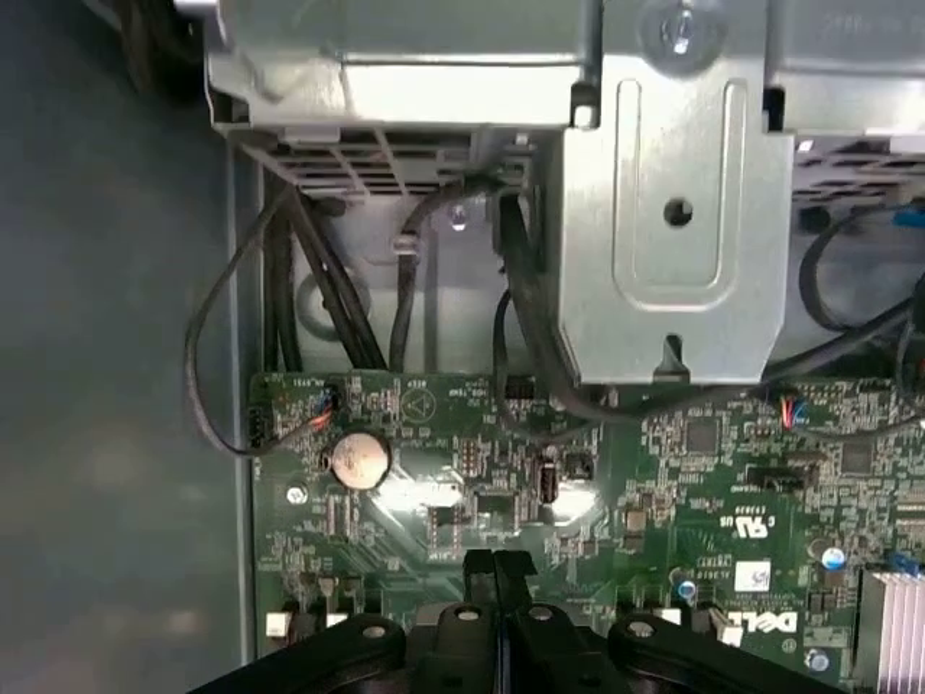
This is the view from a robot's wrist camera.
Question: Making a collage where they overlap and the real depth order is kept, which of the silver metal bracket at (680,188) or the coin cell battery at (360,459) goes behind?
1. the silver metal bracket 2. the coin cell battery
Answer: 2

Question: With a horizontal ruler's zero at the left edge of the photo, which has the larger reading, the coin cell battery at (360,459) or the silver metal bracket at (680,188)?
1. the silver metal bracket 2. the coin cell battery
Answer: 1

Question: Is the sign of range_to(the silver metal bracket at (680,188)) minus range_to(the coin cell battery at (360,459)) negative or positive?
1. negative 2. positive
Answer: 1

